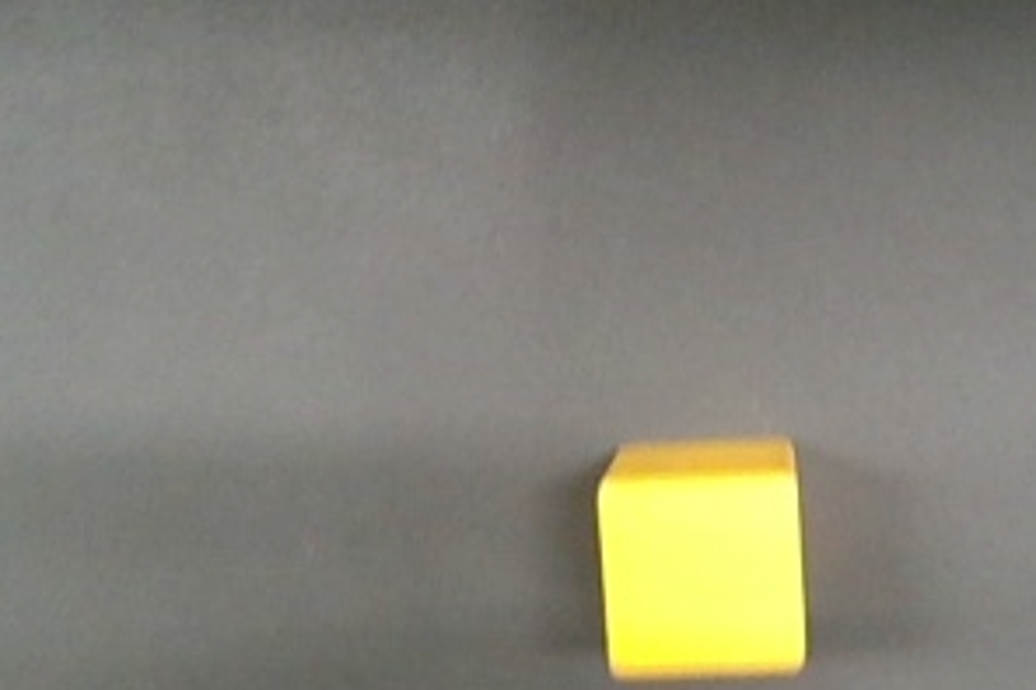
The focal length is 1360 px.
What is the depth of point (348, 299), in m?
0.381
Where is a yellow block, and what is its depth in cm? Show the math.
Position in the image: (694, 513)
Edges: (604, 564), (800, 555)
Size in the image = √((800 − 604)² + (564 − 555)²) = 196 px
Physical size ≈ 4.8 cm
Depth = focal length × physical size ÷ size in the image = 1360 × 4.8 ÷ 196 = 33.3 cm
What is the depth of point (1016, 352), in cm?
37.3
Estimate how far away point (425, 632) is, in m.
0.392
